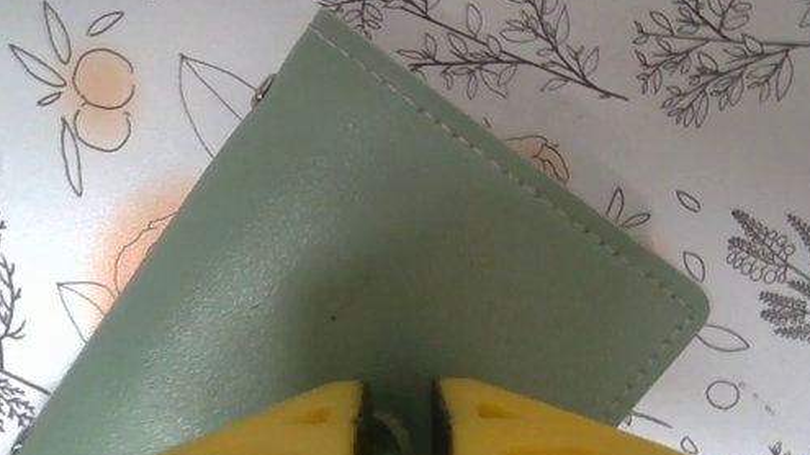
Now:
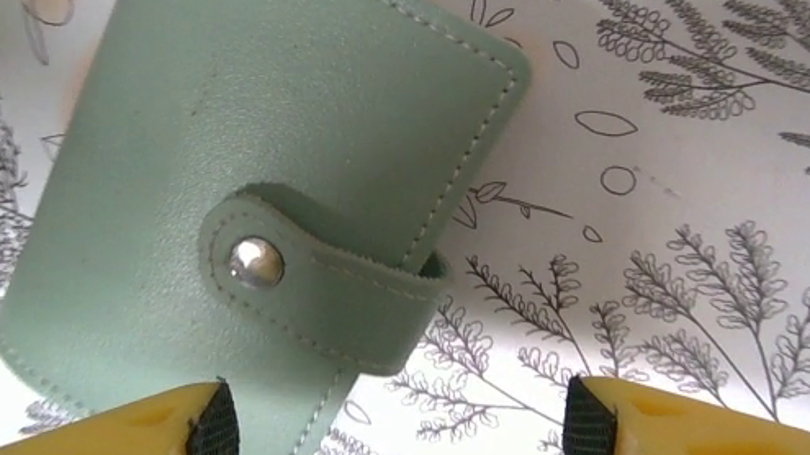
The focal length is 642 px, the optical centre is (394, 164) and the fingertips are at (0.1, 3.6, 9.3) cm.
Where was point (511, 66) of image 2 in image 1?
[690, 304]
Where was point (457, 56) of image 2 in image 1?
[638, 288]
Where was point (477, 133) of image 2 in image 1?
[643, 367]
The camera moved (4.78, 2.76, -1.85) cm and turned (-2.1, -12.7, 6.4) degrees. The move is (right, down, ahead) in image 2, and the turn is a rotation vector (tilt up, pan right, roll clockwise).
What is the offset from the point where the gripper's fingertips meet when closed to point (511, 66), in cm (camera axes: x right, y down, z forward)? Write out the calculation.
In image 1: (690, 304)
Lens distortion: small
Without the rotation = (690, 304) rotated by (2.1, 12.7, -6.4) degrees = (898, 251)
Disparity in x = 898 - 511 = 387 px
Pixels from centre = 898 - 394 = 504 px
Depth = (focal length * move right - pixels from centre * move ahead) / disparity = (642 * 4.78 - 504 * (-1.85)) / 387 = (3068.76 - (-932.4)) / 387 = 4001.16 / 387 = 10.3 cm
Right of the camera = (x - centre x) * depth / focal length = (511 - 394) * 10.3 / 642 = 1.9 cm
Down from the camera = (y - centre y) * depth / focal length = (66 - 164) * 10.3 / 642 = -1.6 cm
Offset = (right, down, depth) - fingertips = (1.9, -1.6, 10.3) - (0.1, 3.6, 9.3) = (1.8, -5.2, 1.0) cm
Is that point where the fingertips would close? no
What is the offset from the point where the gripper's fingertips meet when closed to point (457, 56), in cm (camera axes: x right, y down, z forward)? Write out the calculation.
In image 1: (638, 288)
Lens distortion: small
Without the rotation = (638, 288) rotated by (2.1, 12.7, -6.4) degrees = (830, 238)
Disparity in x = 830 - 457 = 373 px
Pixels from centre = 830 - 394 = 436 px
Depth = (focal length * move right - pixels from centre * move ahead) / disparity = (642 * 4.78 - 436 * (-1.85)) / 373 = (3068.76 - (-806.6)) / 373 = 3875.36 / 373 = 10.4 cm
Right of the camera = (x - centre x) * depth / focal length = (457 - 394) * 10.4 / 642 = 1.0 cm
Down from the camera = (y - centre y) * depth / focal length = (56 - 164) * 10.4 / 642 = -1.7 cm
Offset = (right, down, depth) - fingertips = (1.0, -1.7, 10.4) - (0.1, 3.6, 9.3) = (0.9, -5.3, 1.1) cm
Is that point where the fingertips would close? no
